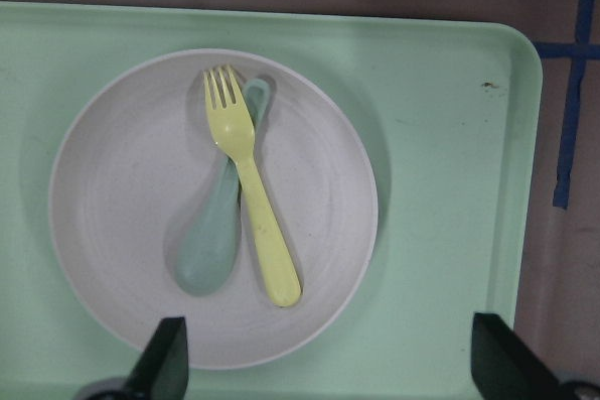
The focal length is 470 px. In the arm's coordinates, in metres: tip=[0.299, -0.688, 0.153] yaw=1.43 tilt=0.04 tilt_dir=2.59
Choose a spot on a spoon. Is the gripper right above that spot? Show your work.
Spoon: pixel (205, 256)
Where the gripper would land: (307, 227)
Error right in the image: about -0.067 m
Error up in the image: about -0.018 m
Image right, in the arm's axes = (cos(yaw), sin(yaw)) = (cos(1.43), sin(1.43)) = (0.140, 0.990)
Image up, in the arm's axes = (-sin(yaw), cos(yaw)) = (-0.990, 0.140)
Move = error right * image right + error up * image up = -0.067 * (0.140, 0.990) + (-0.018) * (-0.990, 0.140) = (0.008, -0.069) m
New position = tip + move = (0.299, -0.688) + (0.008, -0.069) = (0.307, -0.757) m
Distance to move = sqrt(0.008^2 + (-0.069)^2) = 0.069 m
Lined up (within 0.02 m)? 0.069 >= 0.02, so no
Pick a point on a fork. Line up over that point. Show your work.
Fork: pixel (228, 117)
Where the gripper would land: (307, 227)
Error right in the image: about -0.047 m
Error up in the image: about 0.073 m
Image right, in the arm's axes = (cos(yaw), sin(yaw)) = (cos(1.43), sin(1.43)) = (0.140, 0.990)
Image up, in the arm's axes = (-sin(yaw), cos(yaw)) = (-0.990, 0.140)
Move = error right * image right + error up * image up = -0.047 * (0.140, 0.990) + 0.073 * (-0.990, 0.140) = (-0.079, -0.036) m
New position = tip + move = (0.299, -0.688) + (-0.079, -0.036) = (0.220, -0.724) m
Distance to move = sqrt((-0.079)^2 + (-0.036)^2) = 0.087 m
Lined up before moving (within 0.02 m)? 0.087 >= 0.02, so no
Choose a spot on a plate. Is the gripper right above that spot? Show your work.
Plate: pixel (136, 162)
Where the gripper would land: (307, 227)
Error right in the image: about -0.110 m
Error up in the image: about 0.046 m
Image right, in the arm's axes = (cos(yaw), sin(yaw)) = (cos(1.43), sin(1.43)) = (0.140, 0.990)
Image up, in the arm's axes = (-sin(yaw), cos(yaw)) = (-0.990, 0.140)
Move = error right * image right + error up * image up = -0.110 * (0.140, 0.990) + 0.046 * (-0.990, 0.140) = (-0.061, -0.102) m
New position = tip + move = (0.299, -0.688) + (-0.061, -0.102) = (0.238, -0.790) m
Distance to move = sqrt((-0.061)^2 + (-0.102)^2) = 0.119 m
Lined up (within 0.02 m)? 0.119 >= 0.02, so no
